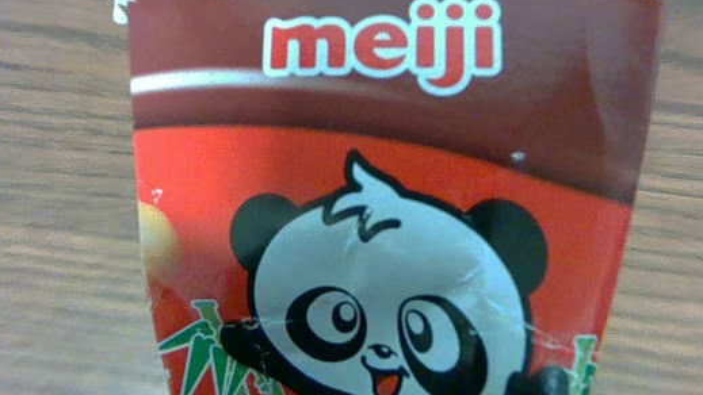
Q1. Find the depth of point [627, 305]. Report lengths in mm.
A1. About 129 millimetres.

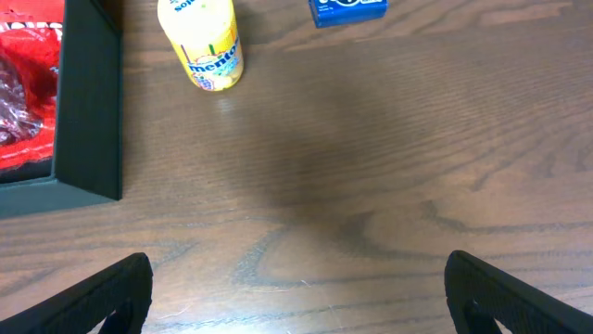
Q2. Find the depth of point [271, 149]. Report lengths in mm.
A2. About 284 millimetres.

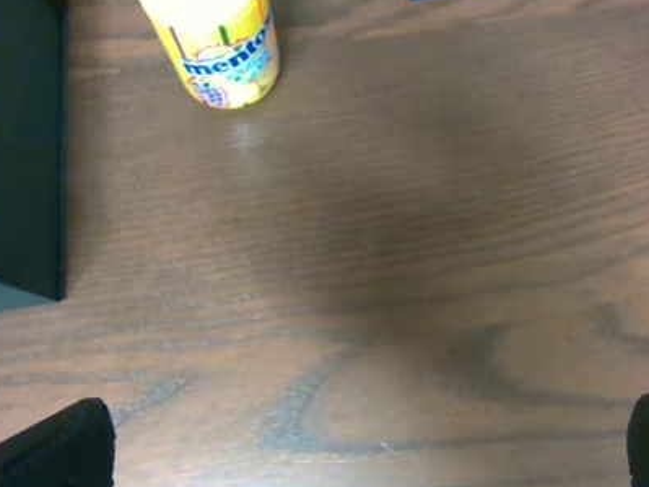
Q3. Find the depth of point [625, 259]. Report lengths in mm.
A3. About 269 millimetres.

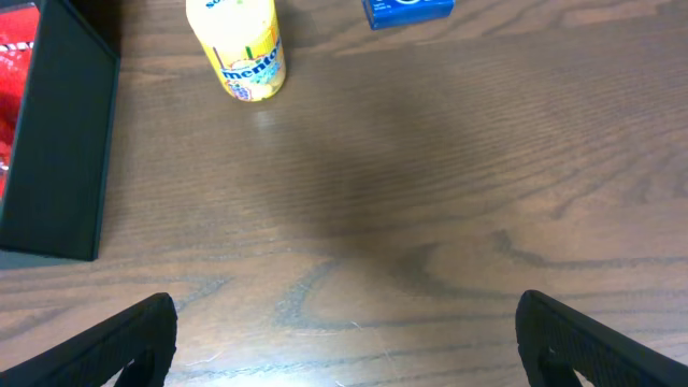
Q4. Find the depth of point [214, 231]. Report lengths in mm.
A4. About 267 millimetres.

